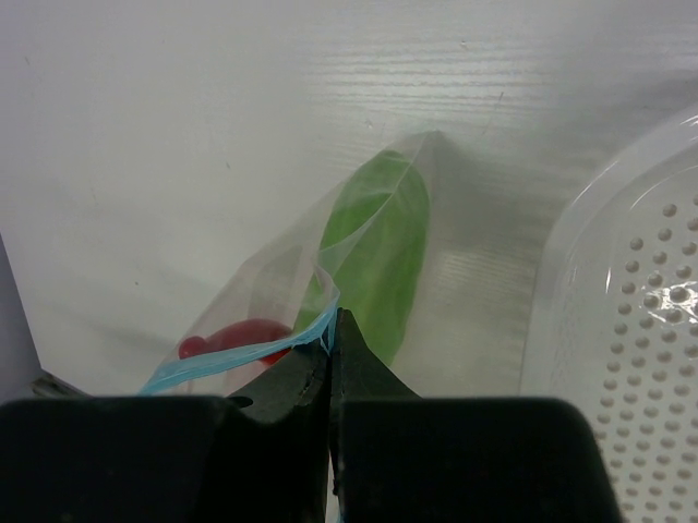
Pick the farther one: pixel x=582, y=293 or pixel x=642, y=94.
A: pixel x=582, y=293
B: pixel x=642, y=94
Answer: A: pixel x=582, y=293
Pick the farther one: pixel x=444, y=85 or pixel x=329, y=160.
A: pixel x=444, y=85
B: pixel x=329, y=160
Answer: B: pixel x=329, y=160
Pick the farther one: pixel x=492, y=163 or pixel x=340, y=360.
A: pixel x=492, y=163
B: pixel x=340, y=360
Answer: A: pixel x=492, y=163
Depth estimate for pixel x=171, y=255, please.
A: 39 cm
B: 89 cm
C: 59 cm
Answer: A: 39 cm
